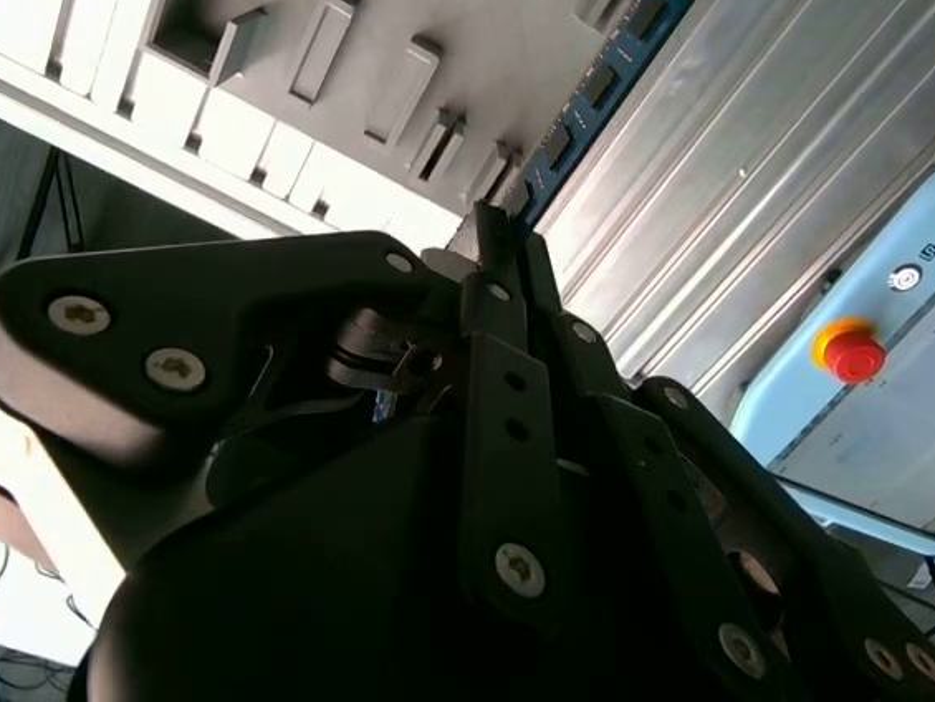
Query: Suppose the camera faces due south. Is the red button seen at (856, 358) on the west or east side of the grey holder block seen at (333, 15)?
Result: west
Query: Would moving the grey holder block seen at (333, 15) leftward in the camera view bring it horizontally closer to the red button seen at (856, 358)?
Result: no
